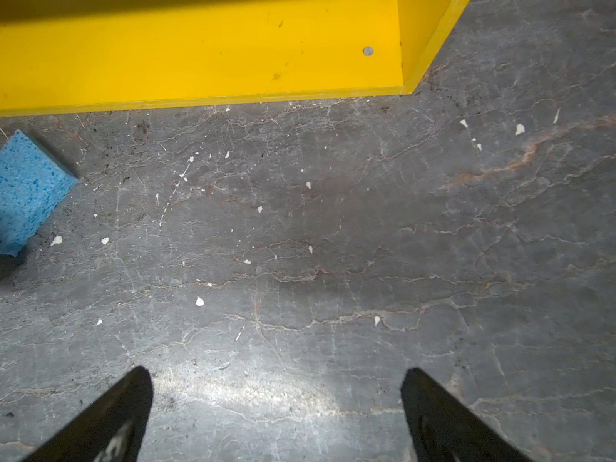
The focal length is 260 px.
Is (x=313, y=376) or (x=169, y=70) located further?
(x=169, y=70)

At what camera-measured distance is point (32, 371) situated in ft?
0.705

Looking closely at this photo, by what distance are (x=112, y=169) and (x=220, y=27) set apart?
17.4 centimetres

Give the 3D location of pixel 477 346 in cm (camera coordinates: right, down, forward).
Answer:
(13.8, 8.9, 23.0)

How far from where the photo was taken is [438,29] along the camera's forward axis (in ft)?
0.637

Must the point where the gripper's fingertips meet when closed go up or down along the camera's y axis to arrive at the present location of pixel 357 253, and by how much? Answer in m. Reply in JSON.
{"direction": "up", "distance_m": 0.032}

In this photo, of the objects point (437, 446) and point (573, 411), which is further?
point (573, 411)

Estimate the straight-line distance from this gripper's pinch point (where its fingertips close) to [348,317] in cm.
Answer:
14.4

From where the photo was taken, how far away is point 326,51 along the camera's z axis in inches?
9.97

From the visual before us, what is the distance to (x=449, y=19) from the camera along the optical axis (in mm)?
188

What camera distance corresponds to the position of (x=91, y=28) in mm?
251

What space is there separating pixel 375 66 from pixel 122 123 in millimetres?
259

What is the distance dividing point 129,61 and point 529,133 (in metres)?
0.390

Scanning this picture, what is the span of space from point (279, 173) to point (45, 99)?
25.6 centimetres

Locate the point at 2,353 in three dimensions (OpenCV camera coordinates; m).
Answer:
(-0.293, 0.110, 0.216)

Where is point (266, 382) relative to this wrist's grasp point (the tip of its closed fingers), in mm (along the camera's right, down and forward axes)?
(-27, 71, 126)

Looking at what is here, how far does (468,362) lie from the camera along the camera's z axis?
0.228 metres

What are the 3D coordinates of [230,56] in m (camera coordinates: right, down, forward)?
(-0.078, -0.161, 0.251)

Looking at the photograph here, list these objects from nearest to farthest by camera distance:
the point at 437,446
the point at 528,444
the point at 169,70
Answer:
the point at 437,446 < the point at 528,444 < the point at 169,70

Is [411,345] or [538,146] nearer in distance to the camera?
[411,345]

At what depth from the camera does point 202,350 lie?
222 millimetres

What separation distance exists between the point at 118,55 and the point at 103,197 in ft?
0.455

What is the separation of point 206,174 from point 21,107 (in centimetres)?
21.0

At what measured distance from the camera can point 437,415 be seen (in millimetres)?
80

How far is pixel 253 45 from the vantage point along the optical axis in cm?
25.3

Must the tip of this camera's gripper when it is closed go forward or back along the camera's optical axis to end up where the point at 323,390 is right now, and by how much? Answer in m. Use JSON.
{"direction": "forward", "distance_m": 0.127}

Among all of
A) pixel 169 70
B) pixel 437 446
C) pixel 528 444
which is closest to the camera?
pixel 437 446
